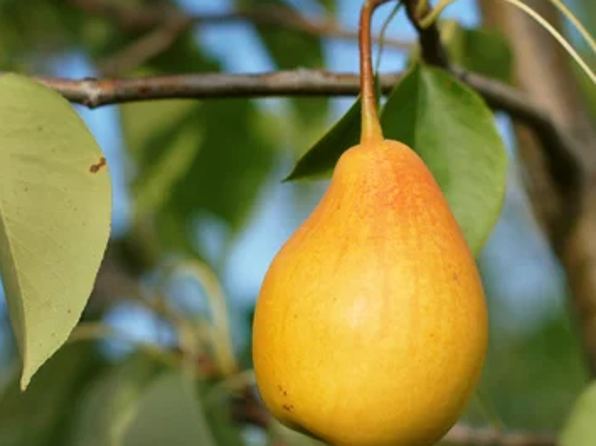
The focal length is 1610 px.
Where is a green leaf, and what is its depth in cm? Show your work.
Location: (41, 209)
Endpoints: (24, 78), (58, 347)
Size in pixels = √((58 − 24)² + (347 − 78)²) = 271 px
Real size ≈ 6.4 cm
Depth = focal length × real size / size in pixels = 1610 × 6.4 / 271 = 38.0 cm
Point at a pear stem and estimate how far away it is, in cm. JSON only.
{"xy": [369, 58], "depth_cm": 37.8}
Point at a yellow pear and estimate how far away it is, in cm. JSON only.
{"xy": [371, 310], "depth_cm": 34.4}
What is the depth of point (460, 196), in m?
0.417
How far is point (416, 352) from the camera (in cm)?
34.2
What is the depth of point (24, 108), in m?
0.390
